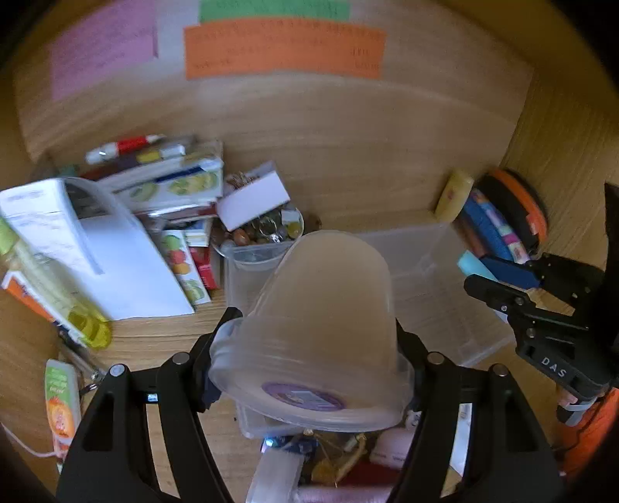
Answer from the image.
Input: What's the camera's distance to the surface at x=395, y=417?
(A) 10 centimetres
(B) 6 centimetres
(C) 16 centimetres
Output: B
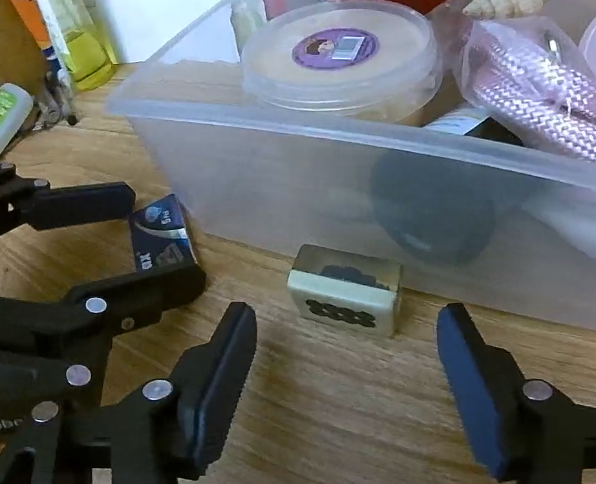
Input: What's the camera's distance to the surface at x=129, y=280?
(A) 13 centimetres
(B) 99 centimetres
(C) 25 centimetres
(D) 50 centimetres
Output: A
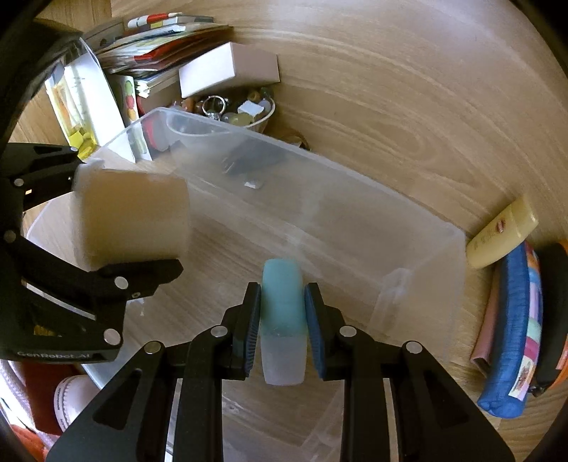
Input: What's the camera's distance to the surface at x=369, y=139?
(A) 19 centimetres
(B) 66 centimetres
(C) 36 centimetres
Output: A
